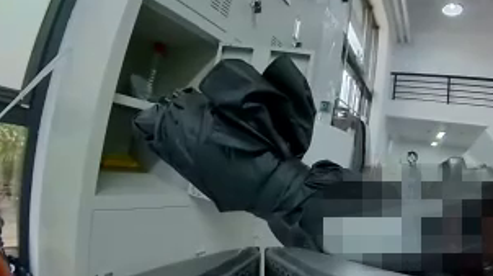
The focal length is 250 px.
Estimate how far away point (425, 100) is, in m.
5.624
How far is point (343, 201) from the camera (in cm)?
14.5
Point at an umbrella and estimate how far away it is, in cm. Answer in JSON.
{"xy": [244, 134], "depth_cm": 17.6}
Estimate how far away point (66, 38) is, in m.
0.828
